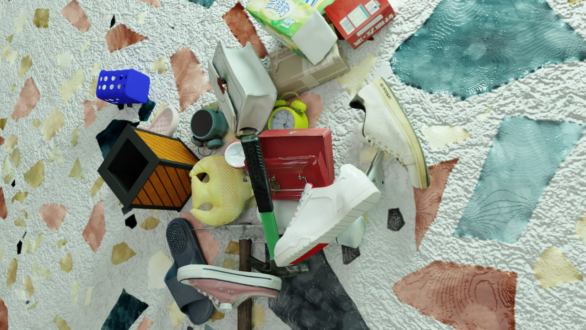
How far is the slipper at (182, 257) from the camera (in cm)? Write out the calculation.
Edges: (178, 217), (195, 324)
Physical size across the line of sight ≈ 25.8 cm
Apparent size = √((195 - 178)² + (324 - 217)²) = 108 px
Focal length ≈ 420 px
Distance = focal length × physical size / apparent size = 420 × 25.8 / 108 = 100.3 cm
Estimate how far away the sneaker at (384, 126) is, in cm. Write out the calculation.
Edges: (365, 85), (423, 188)
Physical size across the line of sight ≈ 22.9 cm
Apparent size = √((423 - 365)² + (188 - 85)²) = 118 px
Distance = focal length × physical size / apparent size = 420 × 22.9 / 118 = 81.5 cm
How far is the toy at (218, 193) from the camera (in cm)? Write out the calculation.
Edges: (216, 154), (216, 226)
Physical size across the line of sight ≈ 16.6 cm
Apparent size = 226 - 154 = 72 px
Distance = focal length × physical size / apparent size = 420 × 16.6 / 72 = 96.8 cm
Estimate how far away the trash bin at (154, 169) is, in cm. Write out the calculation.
Edges: (98, 168), (192, 168)
Physical size across the line of sight ≈ 22.8 cm
Apparent size = 192 - 98 = 94 px
Distance = focal length × physical size / apparent size = 420 × 22.8 / 94 = 101.9 cm
